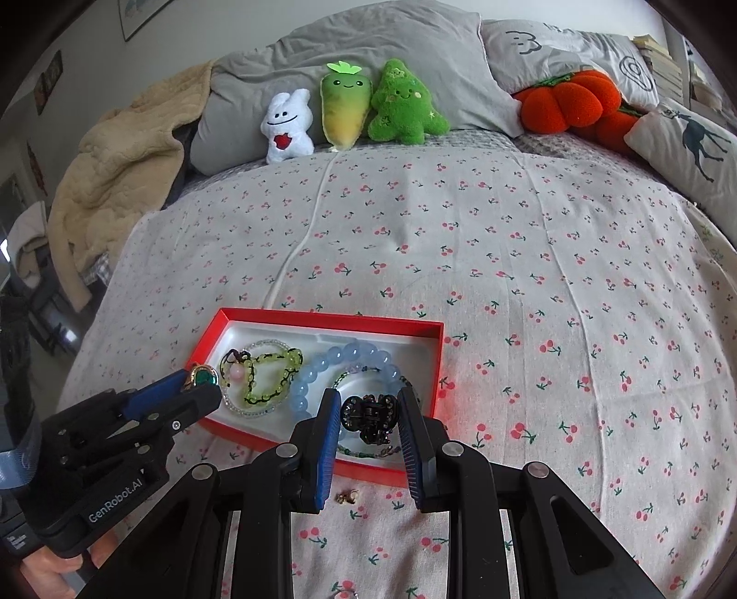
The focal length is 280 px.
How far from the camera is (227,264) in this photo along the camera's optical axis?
12.97 inches

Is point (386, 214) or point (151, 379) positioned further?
point (386, 214)

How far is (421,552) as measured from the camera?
0.13 meters

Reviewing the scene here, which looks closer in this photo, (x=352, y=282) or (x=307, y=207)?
(x=352, y=282)

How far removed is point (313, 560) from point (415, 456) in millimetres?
132

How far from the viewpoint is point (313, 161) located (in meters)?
0.41

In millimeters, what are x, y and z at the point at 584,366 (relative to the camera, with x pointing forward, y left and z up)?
(175, -168, -33)

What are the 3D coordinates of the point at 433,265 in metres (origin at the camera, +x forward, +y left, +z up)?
(0.261, -0.060, 0.056)

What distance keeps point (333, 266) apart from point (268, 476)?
0.24 m

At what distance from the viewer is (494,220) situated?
0.969 feet

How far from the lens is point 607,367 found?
6.59 inches

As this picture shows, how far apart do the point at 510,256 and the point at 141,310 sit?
50.4 cm

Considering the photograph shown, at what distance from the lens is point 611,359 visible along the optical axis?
6.67 inches

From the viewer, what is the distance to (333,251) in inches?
11.65

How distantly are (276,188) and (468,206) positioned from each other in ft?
0.94

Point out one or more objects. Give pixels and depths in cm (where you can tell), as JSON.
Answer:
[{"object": "orange pumpkin cushion", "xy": [567, 102]}, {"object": "blue bead bracelet", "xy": [341, 360]}, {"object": "small ring", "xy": [343, 595]}, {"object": "beige blanket", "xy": [120, 175]}, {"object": "green bead bracelet", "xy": [272, 378]}, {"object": "red box", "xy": [323, 318], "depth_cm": 19.0}]

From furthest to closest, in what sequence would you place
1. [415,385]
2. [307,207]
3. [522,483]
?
1. [307,207]
2. [415,385]
3. [522,483]

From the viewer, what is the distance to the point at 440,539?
0.420 ft
